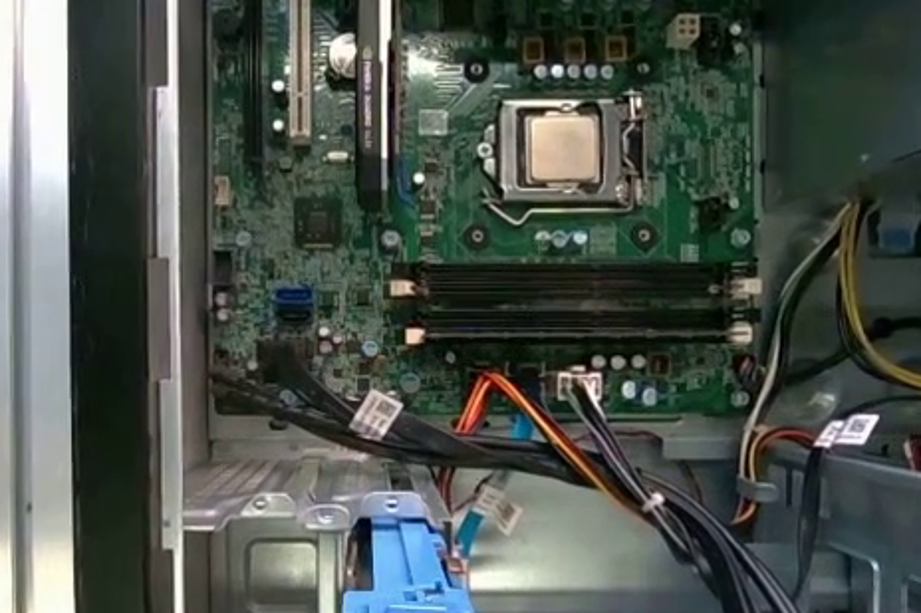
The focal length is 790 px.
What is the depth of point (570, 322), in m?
0.343
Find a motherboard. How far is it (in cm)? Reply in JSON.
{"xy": [487, 167], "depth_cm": 34.9}
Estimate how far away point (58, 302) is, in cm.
37.2
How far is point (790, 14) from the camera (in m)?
0.333
